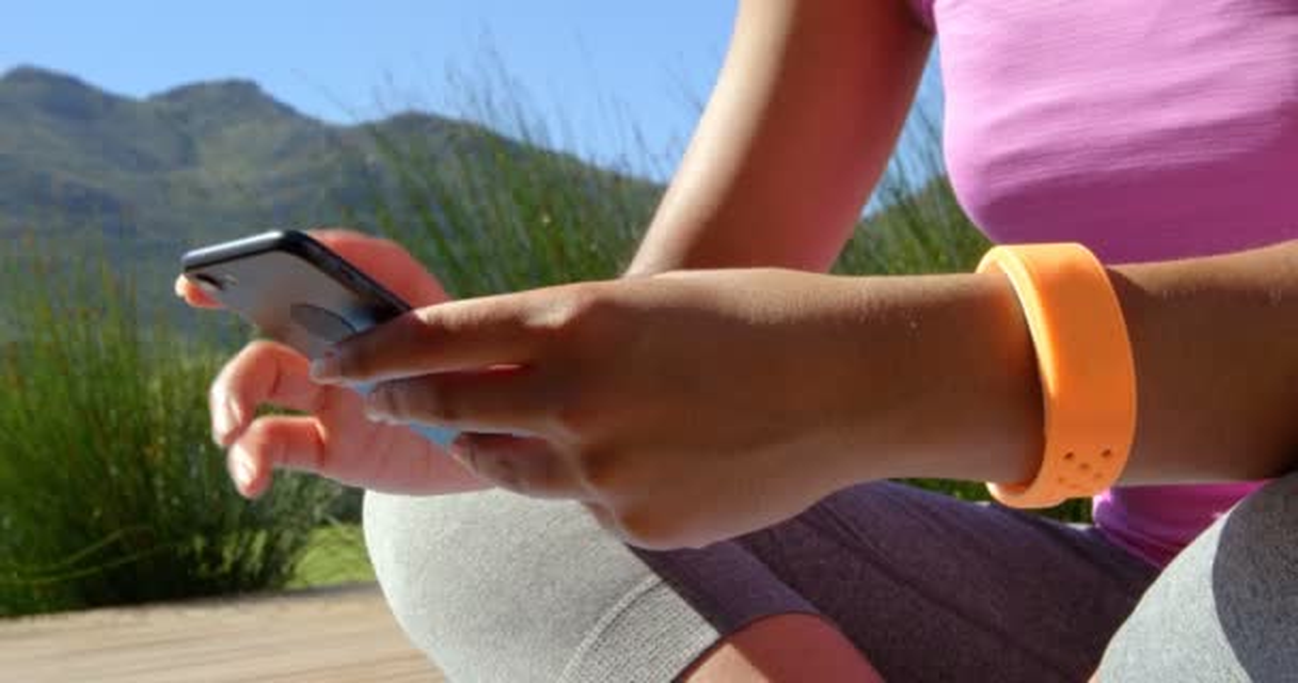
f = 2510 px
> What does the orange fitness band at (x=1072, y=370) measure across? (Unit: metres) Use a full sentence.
The physical width of the orange fitness band at (x=1072, y=370) comes out to 0.026 m.
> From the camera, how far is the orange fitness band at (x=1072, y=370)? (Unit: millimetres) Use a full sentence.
From the viewpoint of this photo, the orange fitness band at (x=1072, y=370) is 693 mm away.
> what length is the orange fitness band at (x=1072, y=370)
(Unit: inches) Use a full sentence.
Physically, the orange fitness band at (x=1072, y=370) is about 2.8 in in length.
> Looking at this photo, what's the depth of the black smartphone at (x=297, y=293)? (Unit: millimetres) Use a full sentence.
The estimated depth of the black smartphone at (x=297, y=293) from the camera is 743 mm.
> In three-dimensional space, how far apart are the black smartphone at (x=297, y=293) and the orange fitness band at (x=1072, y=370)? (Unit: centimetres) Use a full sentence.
The estimated distance from the orange fitness band at (x=1072, y=370) to the black smartphone at (x=297, y=293) is 22.8 cm.
